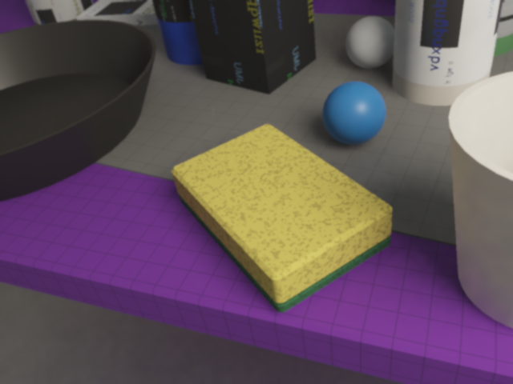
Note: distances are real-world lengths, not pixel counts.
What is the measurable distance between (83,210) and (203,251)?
92 millimetres

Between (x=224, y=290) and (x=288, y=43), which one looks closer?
(x=224, y=290)

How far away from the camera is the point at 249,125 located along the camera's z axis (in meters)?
0.35

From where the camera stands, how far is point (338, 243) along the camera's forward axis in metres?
0.22

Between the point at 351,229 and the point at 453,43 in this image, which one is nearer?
the point at 351,229

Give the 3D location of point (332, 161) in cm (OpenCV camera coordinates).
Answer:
(4.8, -2.0, 30.5)

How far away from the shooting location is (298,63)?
1.319 feet

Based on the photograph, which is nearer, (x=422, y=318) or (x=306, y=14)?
(x=422, y=318)

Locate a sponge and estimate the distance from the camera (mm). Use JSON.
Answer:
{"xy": [282, 214], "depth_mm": 235}

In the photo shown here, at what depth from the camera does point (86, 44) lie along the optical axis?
45.3 cm

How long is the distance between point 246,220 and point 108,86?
25.6 centimetres

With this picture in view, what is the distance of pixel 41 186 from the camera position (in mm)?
322

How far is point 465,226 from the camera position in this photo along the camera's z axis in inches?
7.37

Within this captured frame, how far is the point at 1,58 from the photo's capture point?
45.5 centimetres

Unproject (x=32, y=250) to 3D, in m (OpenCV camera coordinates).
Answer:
(-0.130, 0.034, 0.280)

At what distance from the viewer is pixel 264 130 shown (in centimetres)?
29.6

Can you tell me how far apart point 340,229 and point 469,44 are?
0.566 feet

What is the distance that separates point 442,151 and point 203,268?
6.41 inches
